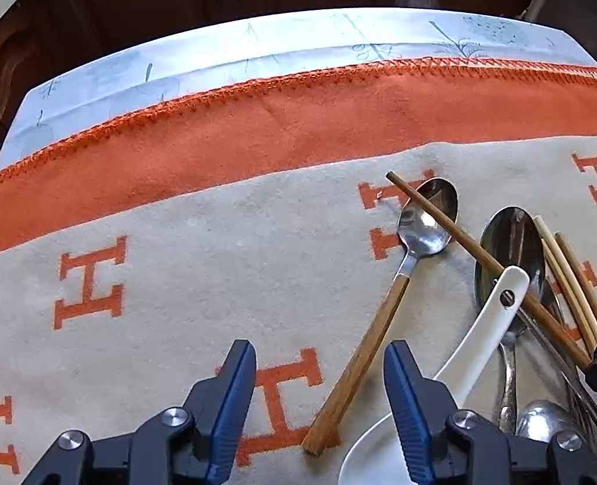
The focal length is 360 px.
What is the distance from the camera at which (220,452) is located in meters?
0.072

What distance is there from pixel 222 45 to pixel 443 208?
0.760ft

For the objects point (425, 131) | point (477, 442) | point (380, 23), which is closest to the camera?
point (477, 442)

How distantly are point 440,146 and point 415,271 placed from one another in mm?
87

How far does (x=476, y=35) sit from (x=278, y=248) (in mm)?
306

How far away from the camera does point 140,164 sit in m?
0.206

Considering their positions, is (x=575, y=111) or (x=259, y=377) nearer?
(x=259, y=377)

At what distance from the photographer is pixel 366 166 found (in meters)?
0.198

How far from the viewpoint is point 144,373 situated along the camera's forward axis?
0.148 m

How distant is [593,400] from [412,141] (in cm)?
18.6

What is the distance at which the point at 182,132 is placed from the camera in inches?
8.54

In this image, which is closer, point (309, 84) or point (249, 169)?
point (249, 169)

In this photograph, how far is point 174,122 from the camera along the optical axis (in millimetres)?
222

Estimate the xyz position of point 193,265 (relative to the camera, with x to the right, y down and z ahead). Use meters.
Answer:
(-0.052, 0.011, 0.173)

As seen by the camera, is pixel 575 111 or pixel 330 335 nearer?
pixel 330 335

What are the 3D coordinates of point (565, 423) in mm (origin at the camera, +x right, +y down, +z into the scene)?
(131, 87, 123)

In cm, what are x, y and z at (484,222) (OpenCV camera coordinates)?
(10.2, -1.2, 18.0)

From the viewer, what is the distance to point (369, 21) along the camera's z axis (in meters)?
0.290

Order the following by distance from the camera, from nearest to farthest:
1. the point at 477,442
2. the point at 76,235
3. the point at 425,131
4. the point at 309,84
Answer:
1. the point at 477,442
2. the point at 76,235
3. the point at 425,131
4. the point at 309,84

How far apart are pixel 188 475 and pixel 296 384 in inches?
3.39

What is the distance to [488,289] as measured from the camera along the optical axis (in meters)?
0.150

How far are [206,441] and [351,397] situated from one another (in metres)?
0.081

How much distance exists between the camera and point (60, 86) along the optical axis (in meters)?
0.273
